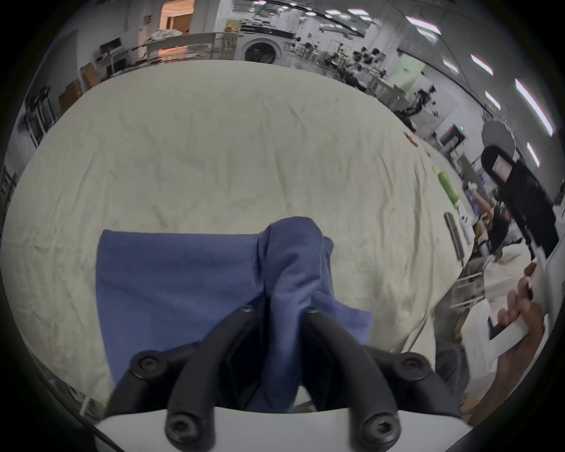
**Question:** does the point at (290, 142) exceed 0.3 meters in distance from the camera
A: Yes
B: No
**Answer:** B

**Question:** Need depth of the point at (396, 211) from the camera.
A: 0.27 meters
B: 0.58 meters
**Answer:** A

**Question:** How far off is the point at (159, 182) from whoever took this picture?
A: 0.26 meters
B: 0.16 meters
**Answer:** B

